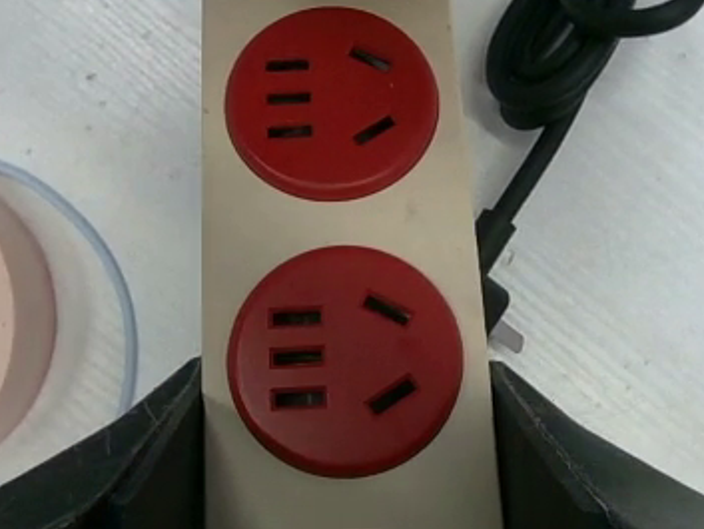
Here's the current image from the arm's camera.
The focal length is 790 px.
For this image, determine the depth of the spot at x=104, y=332. (Unit: inches) Number only.

10

For this image, determine the depth of the spot at x=240, y=324. (Unit: inches) Number only.

5

For this image, determine the depth of the spot at x=445, y=512. (Unit: inches) Number only.

5

